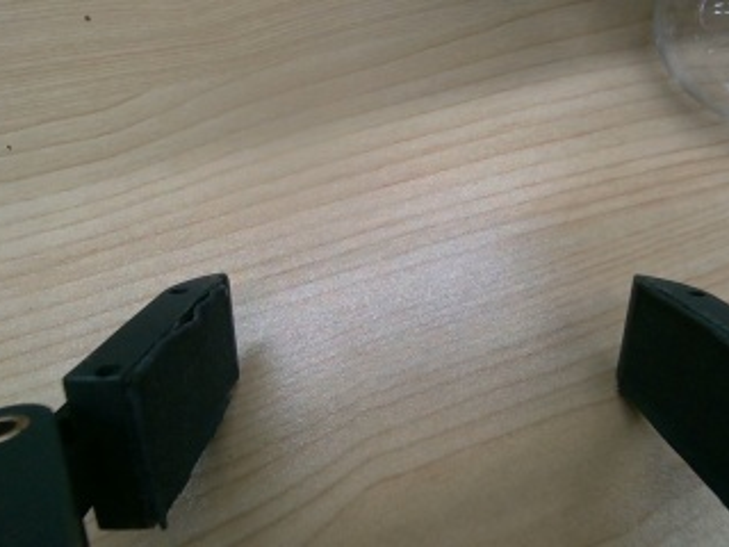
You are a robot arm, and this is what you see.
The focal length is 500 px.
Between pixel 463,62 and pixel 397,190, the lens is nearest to pixel 397,190.
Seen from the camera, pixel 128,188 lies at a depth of 12.9 cm.
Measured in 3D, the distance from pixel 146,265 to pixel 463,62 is 10.7 cm.
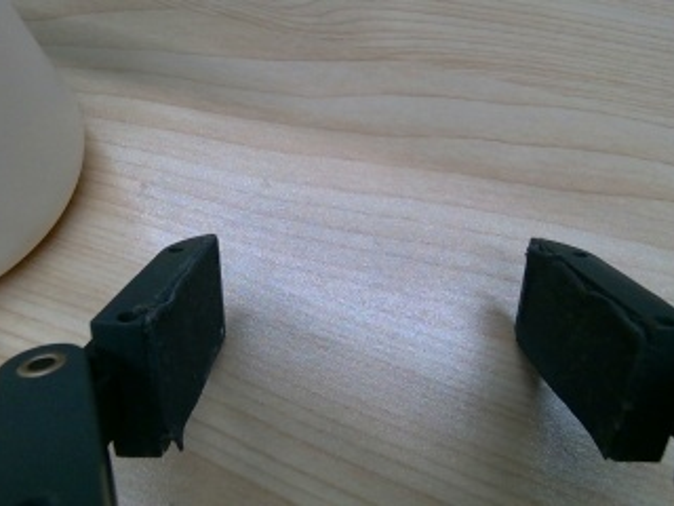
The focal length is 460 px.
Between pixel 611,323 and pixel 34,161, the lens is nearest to pixel 611,323.
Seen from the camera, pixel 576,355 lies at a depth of 7.4 cm.
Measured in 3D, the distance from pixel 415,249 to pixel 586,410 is 5.4 cm.
